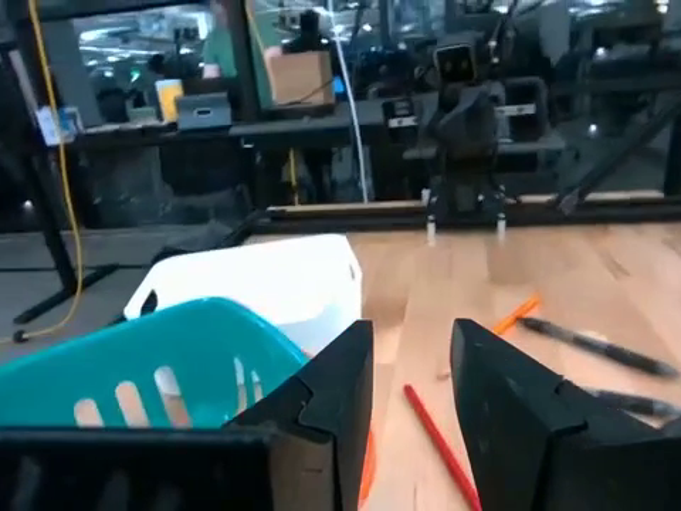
**Between the black pen @ (593,345) and the teal basket @ (231,356), which object is the closer one to the gripper's fingertips?**
The teal basket

**Keeping the red pencil @ (443,447) fixed, does the gripper need to slide rightward to come in line with it? Answer yes or no.**
Yes

**Determine whether the teal basket @ (231,356) is down or up from the red pencil @ (443,447) in the image.**
Up

**Can you tell me whether moving the gripper 0.3 m forward would bring its fingertips beyond the red pencil @ (443,447)? Answer yes or no.**
Yes

